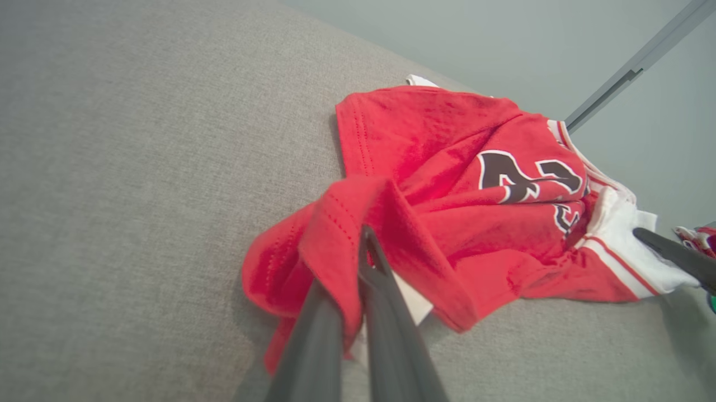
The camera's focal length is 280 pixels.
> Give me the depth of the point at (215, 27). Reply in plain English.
Depth: 9.0 inches.
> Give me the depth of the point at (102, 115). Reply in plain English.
Depth: 5.5 inches.
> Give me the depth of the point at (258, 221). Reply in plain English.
Depth: 5.4 inches.
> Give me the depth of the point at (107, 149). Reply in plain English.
Depth: 5.1 inches.
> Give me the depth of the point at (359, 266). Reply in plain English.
Depth: 3.1 inches.
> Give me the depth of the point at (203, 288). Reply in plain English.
Depth: 4.5 inches.
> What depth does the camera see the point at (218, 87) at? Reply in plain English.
It's about 7.1 inches away.
